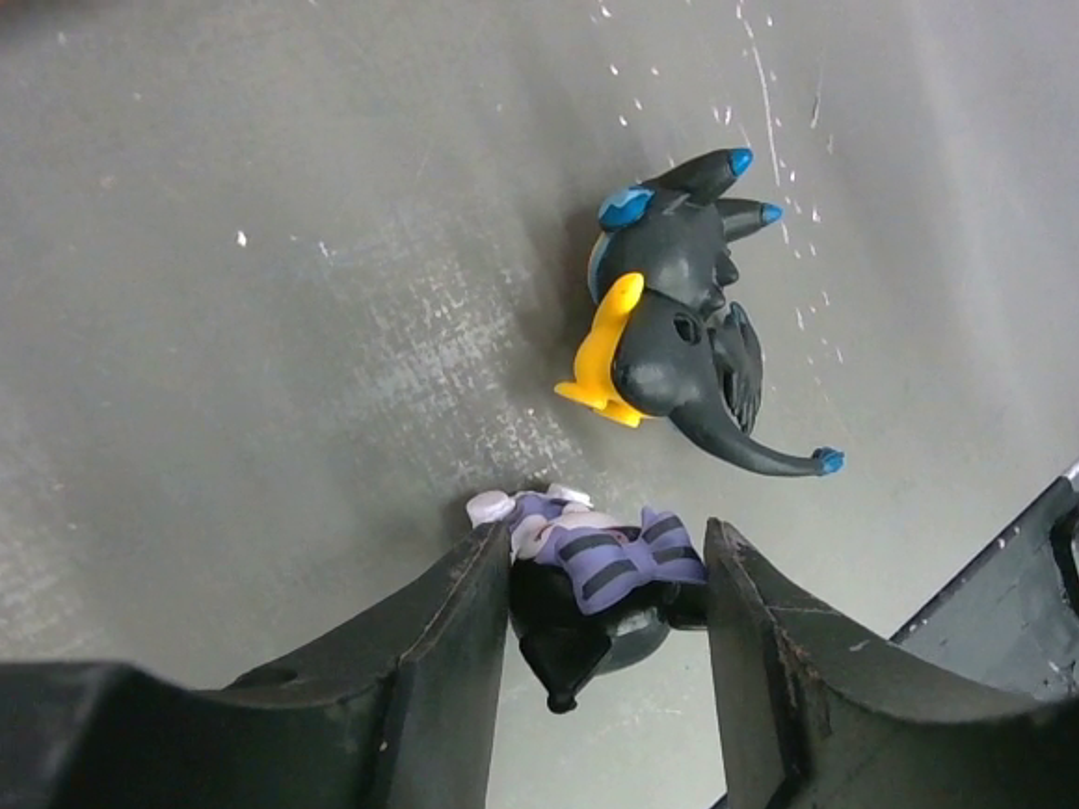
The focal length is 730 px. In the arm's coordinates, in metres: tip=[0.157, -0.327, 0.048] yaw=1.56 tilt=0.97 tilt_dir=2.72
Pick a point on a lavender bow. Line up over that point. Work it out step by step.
Lavender bow: at (605, 568)
Where the gripper would land: (605, 541)
Gap right in the picture: about -0.012 m
Gap up in the picture: about -0.001 m
Picture right, in the arm's axes = (cos(yaw), sin(yaw)) = (cos(1.56), sin(1.56)) = (0.011, 1.000)
Picture up, in the arm's axes = (-sin(yaw), cos(yaw)) = (-1.000, 0.011)
Move = gap right * picture right + gap up * picture up = -0.012 * (0.011, 1.000) + (-0.001) * (-1.000, 0.011) = (0.001, -0.012) m
Target = tip + move = (0.157, -0.327) + (0.001, -0.012) = (0.158, -0.339) m
Distance to move = sqrt(0.001^2 + (-0.012)^2) = 0.012 m
Lined up before the move (within 0.02 m)? 0.012 < 0.02, so yes
